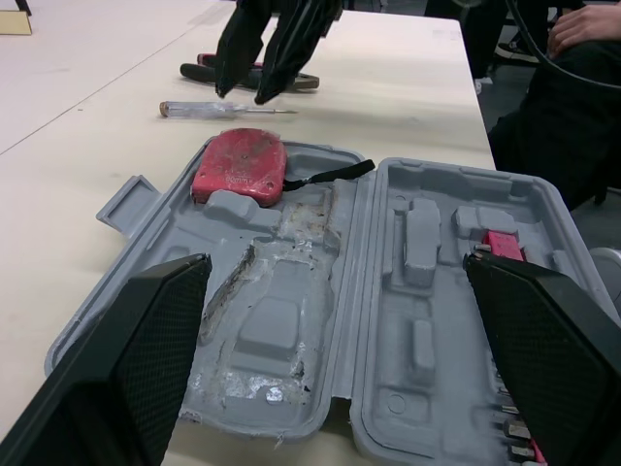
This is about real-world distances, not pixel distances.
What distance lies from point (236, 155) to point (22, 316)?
0.512ft

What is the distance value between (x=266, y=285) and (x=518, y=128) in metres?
0.797

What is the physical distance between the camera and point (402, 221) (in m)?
0.234

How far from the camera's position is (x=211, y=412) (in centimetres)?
15.6

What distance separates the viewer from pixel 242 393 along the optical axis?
0.533 feet

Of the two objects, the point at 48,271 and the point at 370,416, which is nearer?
the point at 370,416

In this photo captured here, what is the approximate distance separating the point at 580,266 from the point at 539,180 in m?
0.076

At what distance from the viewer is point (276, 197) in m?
0.250

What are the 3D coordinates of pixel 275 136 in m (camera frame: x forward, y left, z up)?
(0.287, 0.026, 0.073)

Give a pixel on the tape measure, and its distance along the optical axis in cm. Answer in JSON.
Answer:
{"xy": [240, 166], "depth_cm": 26.1}

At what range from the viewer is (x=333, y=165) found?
0.931 ft

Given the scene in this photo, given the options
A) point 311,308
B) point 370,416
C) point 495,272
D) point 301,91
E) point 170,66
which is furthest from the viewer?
point 170,66

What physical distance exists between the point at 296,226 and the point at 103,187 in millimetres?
158

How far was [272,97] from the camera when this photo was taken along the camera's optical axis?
0.220 meters

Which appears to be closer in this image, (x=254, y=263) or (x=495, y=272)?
(x=495, y=272)

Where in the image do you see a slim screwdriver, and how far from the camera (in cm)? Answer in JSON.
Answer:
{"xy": [223, 110], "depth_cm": 36.6}

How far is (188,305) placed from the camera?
0.086 meters

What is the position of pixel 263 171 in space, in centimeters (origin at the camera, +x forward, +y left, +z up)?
(25.8, 3.1, 4.2)

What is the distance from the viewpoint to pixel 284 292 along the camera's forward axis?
0.202m
